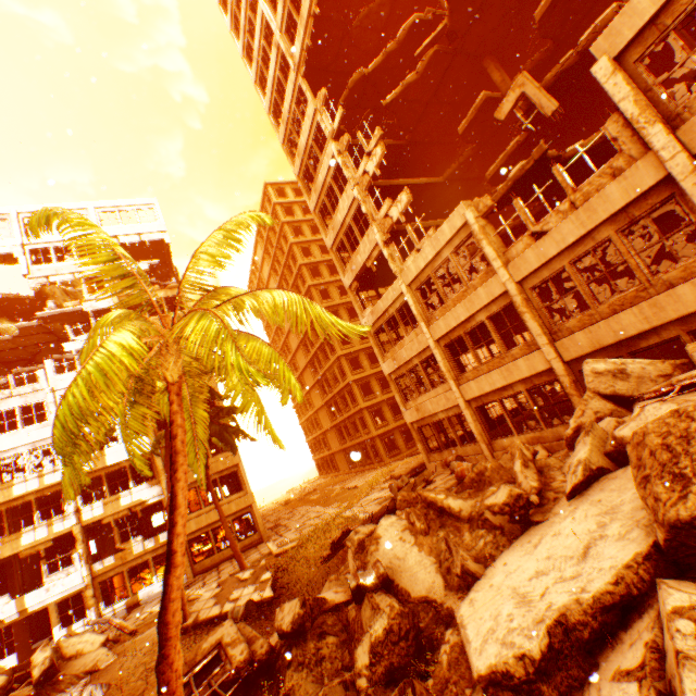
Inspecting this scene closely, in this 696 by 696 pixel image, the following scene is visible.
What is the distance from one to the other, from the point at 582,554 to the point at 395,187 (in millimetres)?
19316

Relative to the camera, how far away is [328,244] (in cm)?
2255

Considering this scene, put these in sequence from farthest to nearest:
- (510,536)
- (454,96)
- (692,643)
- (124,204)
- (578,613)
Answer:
(124,204)
(454,96)
(510,536)
(578,613)
(692,643)

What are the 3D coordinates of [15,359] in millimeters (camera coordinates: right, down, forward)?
(-28163, 968, 29500)

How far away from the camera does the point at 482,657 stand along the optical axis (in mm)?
4352

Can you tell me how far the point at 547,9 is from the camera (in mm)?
13477

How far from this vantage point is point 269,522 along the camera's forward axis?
1287 inches

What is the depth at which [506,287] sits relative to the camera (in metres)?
12.1

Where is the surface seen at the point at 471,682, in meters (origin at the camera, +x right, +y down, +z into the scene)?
(1.73, 4.70, 4.89)

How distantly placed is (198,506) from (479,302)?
3941 centimetres

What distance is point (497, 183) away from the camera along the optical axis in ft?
59.2

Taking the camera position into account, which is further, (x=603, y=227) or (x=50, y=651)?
(x=50, y=651)

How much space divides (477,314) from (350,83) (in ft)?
49.9

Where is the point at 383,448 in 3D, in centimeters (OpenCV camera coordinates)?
(365, 1039, 3594)

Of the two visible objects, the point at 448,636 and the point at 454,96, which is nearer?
the point at 448,636

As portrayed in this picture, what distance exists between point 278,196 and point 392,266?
1391 inches

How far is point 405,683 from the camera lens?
4.89m

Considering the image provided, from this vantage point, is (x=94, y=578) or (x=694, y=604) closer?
(x=694, y=604)

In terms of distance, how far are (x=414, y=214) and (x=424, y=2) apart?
37.7 ft

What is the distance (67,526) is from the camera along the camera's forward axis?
21.1m

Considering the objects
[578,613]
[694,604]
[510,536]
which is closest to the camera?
[694,604]

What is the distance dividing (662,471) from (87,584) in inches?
1095

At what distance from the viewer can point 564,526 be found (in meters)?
5.68
